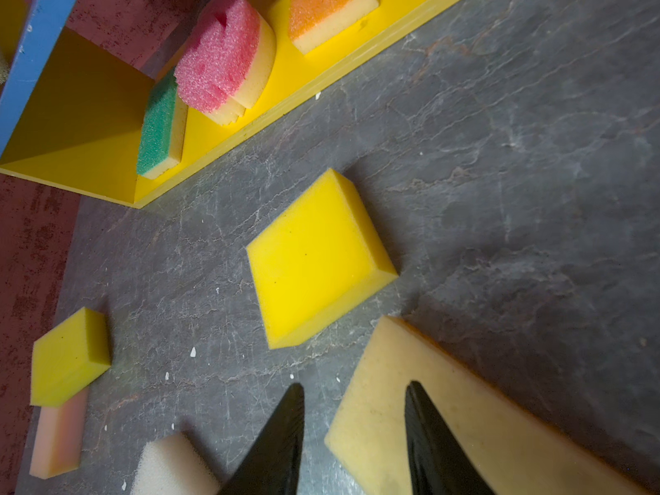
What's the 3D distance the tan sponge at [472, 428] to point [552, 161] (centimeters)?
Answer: 11.3 centimeters.
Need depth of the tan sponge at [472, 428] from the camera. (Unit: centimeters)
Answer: 10.4 centimeters.
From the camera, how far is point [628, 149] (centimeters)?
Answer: 10.4 centimeters.
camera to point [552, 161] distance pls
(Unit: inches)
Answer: 4.7 inches.
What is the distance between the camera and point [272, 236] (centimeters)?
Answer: 18.8 centimeters.
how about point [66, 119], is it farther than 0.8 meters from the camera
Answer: No.
